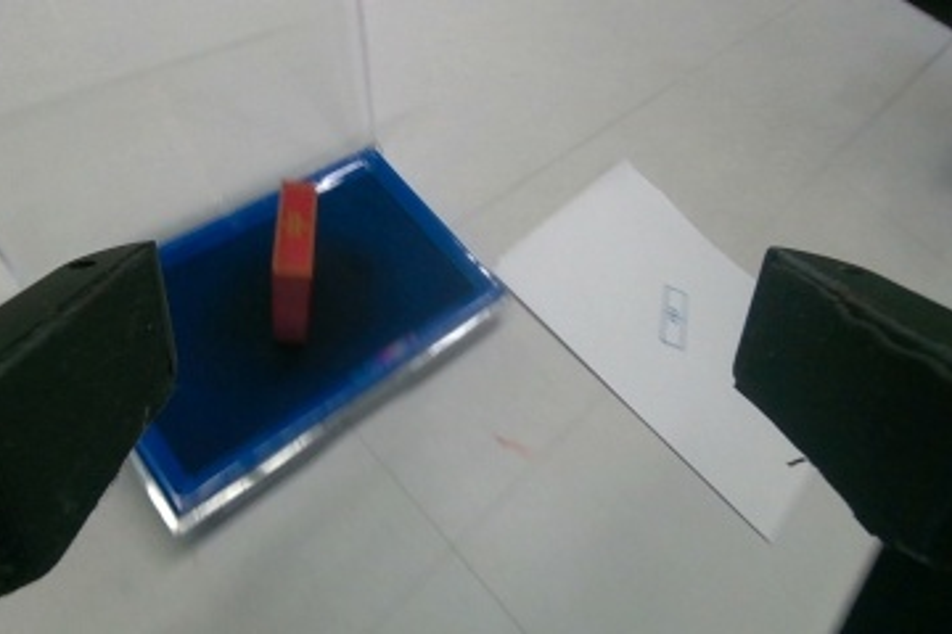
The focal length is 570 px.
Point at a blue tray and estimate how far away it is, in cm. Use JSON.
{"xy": [384, 283], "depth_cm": 20.7}
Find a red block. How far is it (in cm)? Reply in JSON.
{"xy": [294, 262], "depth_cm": 15.3}
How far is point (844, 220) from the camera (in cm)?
29.9
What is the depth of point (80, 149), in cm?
19.7
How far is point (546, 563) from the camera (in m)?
0.183
